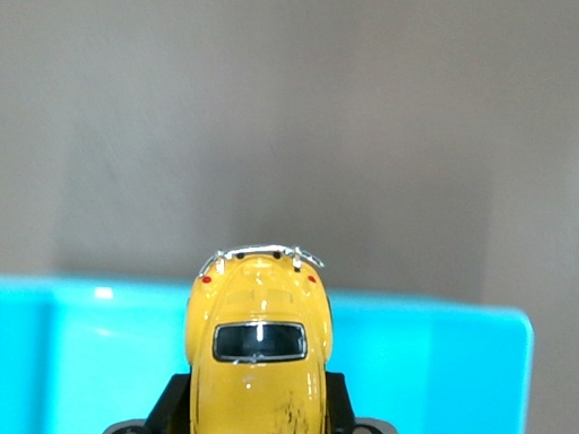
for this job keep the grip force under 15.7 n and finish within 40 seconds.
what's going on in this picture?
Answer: a yellow toy car is held between dark gripper fingers in front of a bright blue container, with a plain grey surface behind.
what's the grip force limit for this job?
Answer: 15.7 n
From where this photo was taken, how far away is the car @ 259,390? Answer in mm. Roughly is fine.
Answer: 119
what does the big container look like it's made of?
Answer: it looks like smooth, shiny plastic.
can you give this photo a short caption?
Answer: yellow toy car over a blue bin
